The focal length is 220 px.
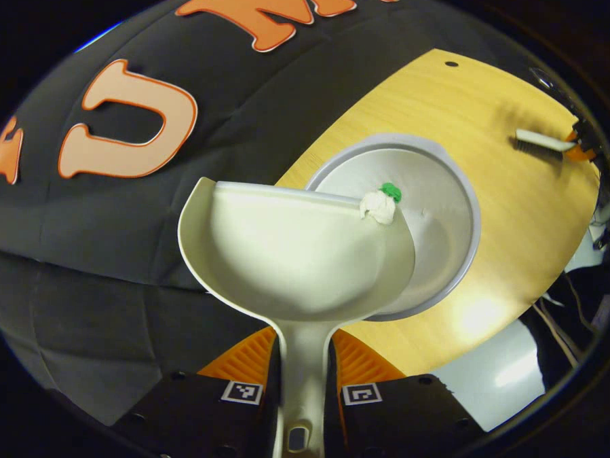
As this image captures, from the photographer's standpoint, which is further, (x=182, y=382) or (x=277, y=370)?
(x=277, y=370)

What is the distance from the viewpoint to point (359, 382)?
0.068 meters

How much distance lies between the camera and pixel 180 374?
5.9 cm

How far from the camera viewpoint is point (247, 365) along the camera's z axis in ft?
0.265

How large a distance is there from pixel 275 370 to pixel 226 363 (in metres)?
0.024

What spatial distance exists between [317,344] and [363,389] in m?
0.044

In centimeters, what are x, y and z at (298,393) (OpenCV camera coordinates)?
(-0.3, 9.1, 7.7)

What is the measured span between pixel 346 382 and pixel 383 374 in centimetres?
1.8

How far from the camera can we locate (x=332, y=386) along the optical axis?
67mm

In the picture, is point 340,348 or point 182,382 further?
point 340,348

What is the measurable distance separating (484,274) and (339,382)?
1.523 ft

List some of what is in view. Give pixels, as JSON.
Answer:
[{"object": "white paper wad", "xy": [378, 207]}, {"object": "garbage bin", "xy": [463, 215]}, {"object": "wooden desktop", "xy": [518, 215]}, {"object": "dustpan", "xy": [294, 256]}]

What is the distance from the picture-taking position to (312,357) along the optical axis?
94mm

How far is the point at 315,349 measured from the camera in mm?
97

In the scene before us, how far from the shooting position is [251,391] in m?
0.057

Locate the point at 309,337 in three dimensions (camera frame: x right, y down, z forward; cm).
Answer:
(0.3, 6.5, 10.2)

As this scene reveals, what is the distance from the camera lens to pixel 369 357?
87mm
